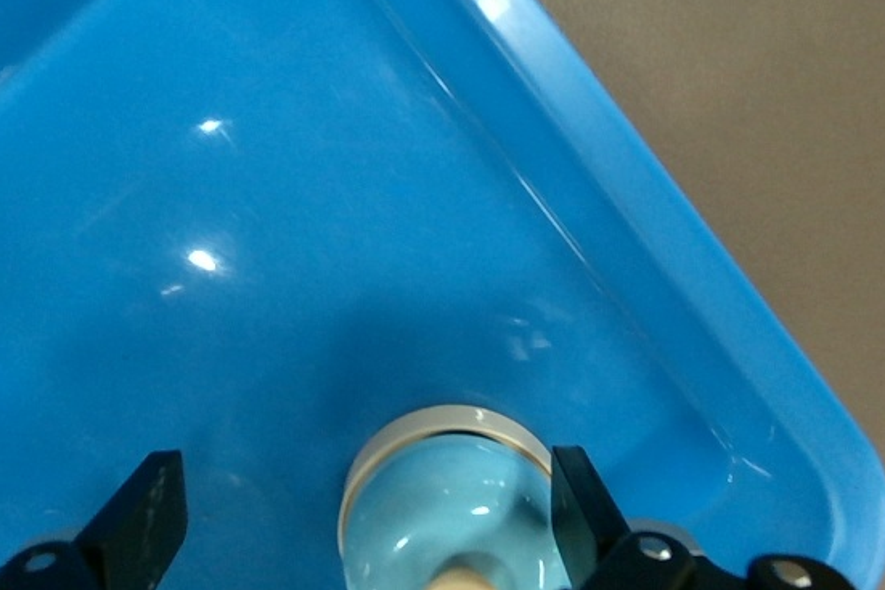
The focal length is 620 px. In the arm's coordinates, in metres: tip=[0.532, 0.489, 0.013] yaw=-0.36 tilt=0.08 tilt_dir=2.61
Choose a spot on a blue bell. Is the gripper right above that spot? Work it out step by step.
Blue bell: at (445, 520)
Spot straight below the gripper: (369, 453)
Offset right in the image ≈ 0.021 m
Offset up in the image ≈ -0.007 m
Image right, in the arm's axes = (cos(yaw), sin(yaw)) = (cos(-0.36), sin(-0.36)) = (0.936, -0.352)
Image up, in the arm's axes = (-sin(yaw), cos(yaw)) = (0.352, 0.936)
Move = offset right * image right + offset up * image up = 0.021 * (0.936, -0.352) + (-0.007) * (0.352, 0.936) = (0.017, -0.014) m
Target = tip + move = (0.532, 0.489) + (0.017, -0.014) = (0.549, 0.475) m
Length of the move = sqrt(0.017^2 + (-0.014)^2) = 0.022 m
Lined up (within 0.02 m)? 0.022 >= 0.02, so no
